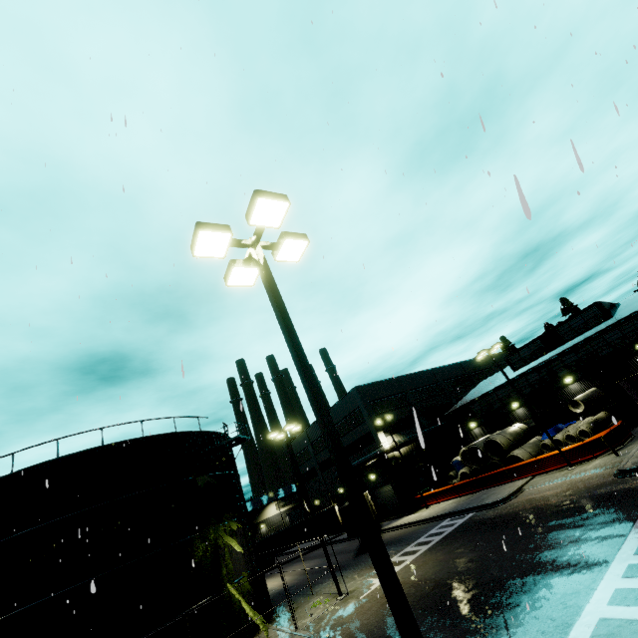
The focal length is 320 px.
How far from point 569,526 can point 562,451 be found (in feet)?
38.8

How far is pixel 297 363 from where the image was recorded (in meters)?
5.38

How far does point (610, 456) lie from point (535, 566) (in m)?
14.9

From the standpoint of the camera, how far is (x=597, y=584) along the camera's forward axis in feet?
31.2

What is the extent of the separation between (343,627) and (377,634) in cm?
291

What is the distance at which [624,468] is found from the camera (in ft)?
57.3

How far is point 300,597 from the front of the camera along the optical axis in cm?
2225

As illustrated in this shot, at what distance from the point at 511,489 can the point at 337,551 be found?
63.9ft

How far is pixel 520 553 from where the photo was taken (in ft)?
45.3

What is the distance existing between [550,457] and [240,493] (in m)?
23.6

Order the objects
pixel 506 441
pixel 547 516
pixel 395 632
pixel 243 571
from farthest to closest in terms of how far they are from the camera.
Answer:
pixel 506 441
pixel 243 571
pixel 547 516
pixel 395 632

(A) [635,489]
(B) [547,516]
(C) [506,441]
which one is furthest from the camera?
(C) [506,441]

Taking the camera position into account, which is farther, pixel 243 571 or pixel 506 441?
pixel 506 441

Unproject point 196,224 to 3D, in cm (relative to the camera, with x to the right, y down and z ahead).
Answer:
(-224, -173, 586)

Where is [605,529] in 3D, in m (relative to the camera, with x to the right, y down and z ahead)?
(11.23, 8.26, 12.50)

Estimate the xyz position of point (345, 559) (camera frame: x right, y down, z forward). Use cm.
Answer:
(233, 2123, 2812)

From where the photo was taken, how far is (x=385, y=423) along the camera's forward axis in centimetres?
3769

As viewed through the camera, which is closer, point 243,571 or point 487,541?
point 487,541

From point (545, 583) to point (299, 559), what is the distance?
37205 mm

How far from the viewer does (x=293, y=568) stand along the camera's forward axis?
35.5 meters

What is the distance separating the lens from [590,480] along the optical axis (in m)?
19.0

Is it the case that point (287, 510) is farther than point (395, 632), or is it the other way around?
point (287, 510)

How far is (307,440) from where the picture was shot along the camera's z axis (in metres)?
51.8
